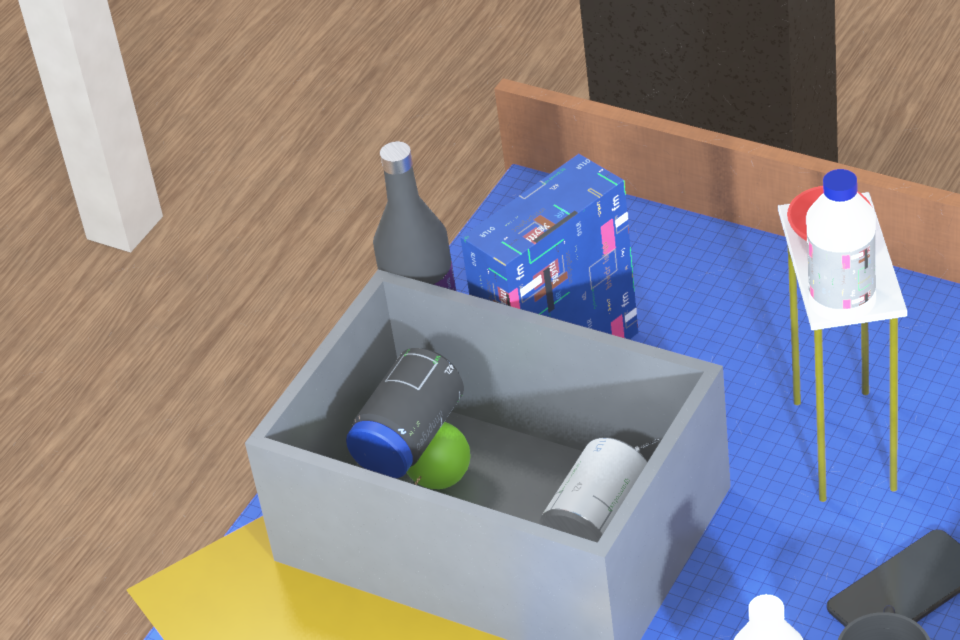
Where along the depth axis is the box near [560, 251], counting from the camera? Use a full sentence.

Relative to the camera, the box near [560, 251] sits at a depth of 2.59 metres.

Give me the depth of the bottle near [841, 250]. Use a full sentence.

The camera is separated from the bottle near [841, 250] by 2.30 metres.

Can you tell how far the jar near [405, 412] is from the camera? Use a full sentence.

In this image, the depth of the jar near [405, 412] is roughly 2.51 metres.

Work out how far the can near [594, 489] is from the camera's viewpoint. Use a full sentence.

From the lens, the can near [594, 489] is about 2.49 metres away.

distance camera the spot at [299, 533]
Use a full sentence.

The estimated depth of the spot at [299, 533] from the camera is 2.52 metres.

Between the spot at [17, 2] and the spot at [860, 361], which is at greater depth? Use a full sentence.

As for the spot at [17, 2] and the spot at [860, 361], the farther away is the spot at [17, 2].

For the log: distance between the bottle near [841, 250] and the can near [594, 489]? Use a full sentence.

The distance of the bottle near [841, 250] from the can near [594, 489] is about 0.36 metres.

